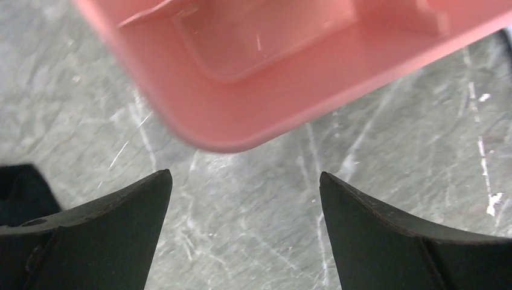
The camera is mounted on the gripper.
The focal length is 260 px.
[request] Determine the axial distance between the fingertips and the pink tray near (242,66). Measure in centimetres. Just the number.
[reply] 7.4
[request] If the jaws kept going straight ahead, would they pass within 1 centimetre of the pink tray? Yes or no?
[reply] no
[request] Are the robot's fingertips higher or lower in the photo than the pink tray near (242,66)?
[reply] lower
